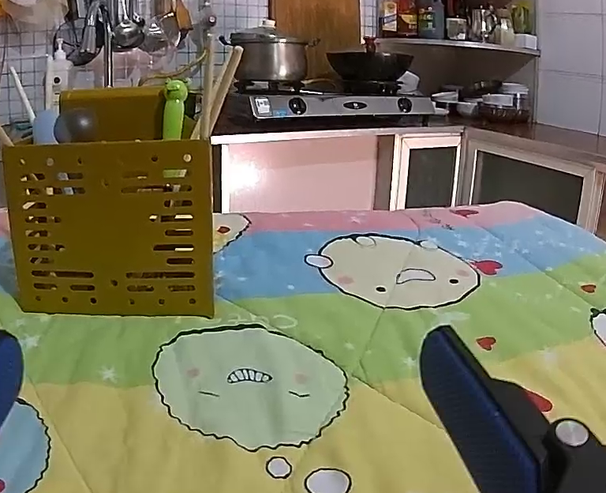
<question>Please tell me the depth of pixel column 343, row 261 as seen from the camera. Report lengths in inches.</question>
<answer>Approximately 17.4 inches.</answer>
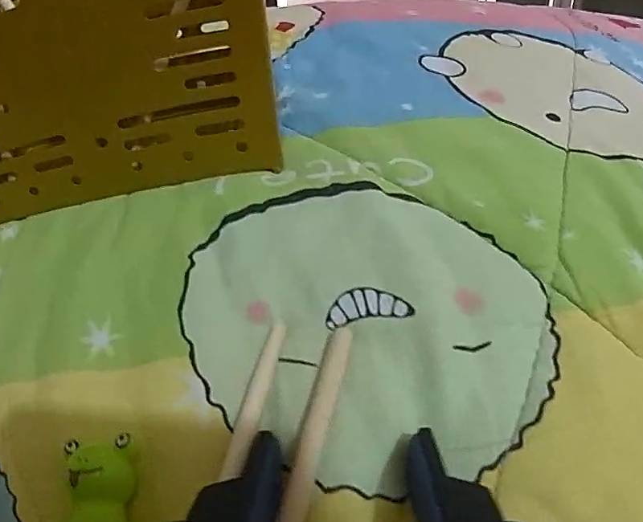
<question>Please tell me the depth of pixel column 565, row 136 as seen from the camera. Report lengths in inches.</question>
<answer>Approximately 8.2 inches.</answer>
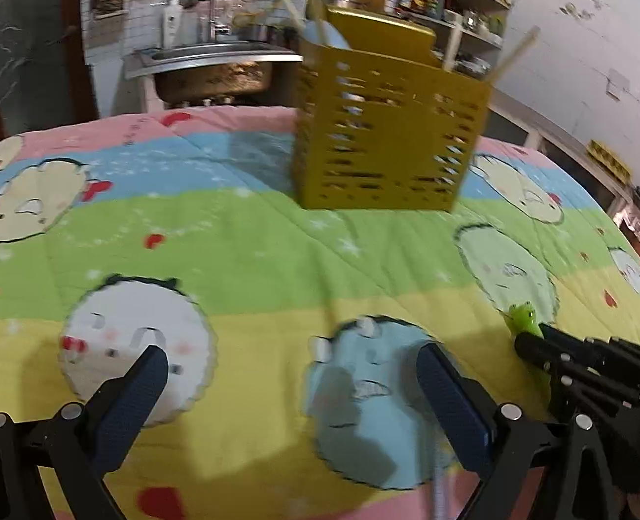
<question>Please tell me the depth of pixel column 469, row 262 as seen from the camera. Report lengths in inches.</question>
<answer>Approximately 8.9 inches.</answer>
